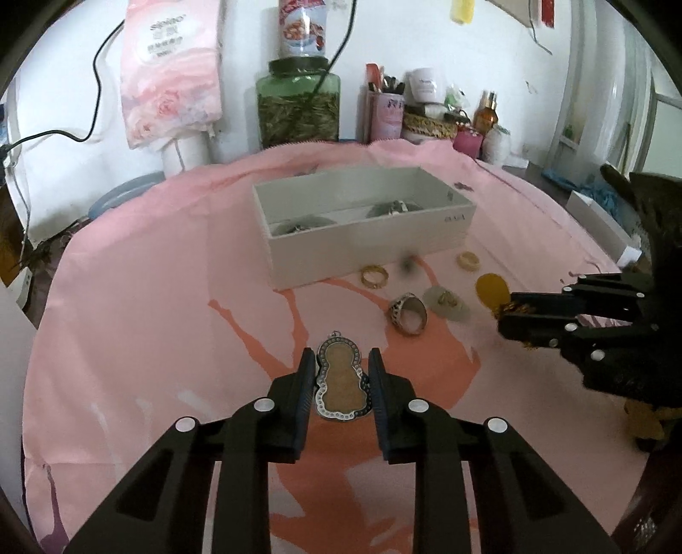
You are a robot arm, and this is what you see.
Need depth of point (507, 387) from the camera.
139 millimeters
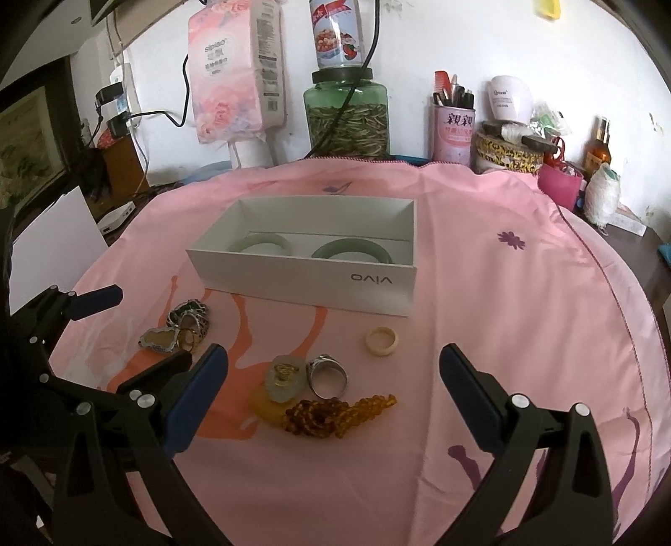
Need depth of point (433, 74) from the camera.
282 millimeters
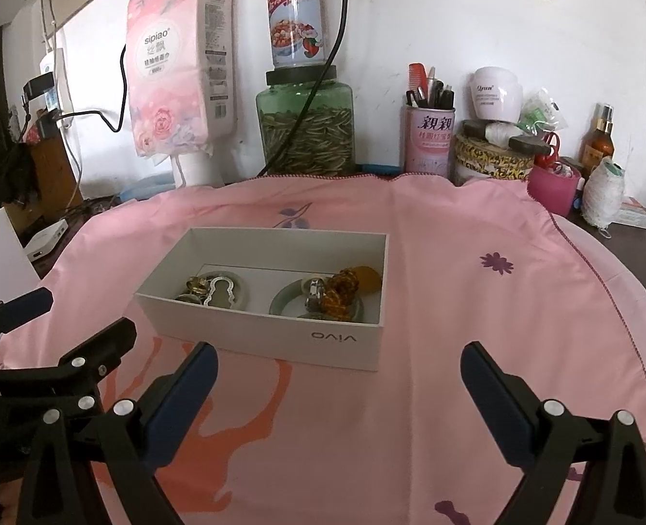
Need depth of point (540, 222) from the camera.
276 millimeters
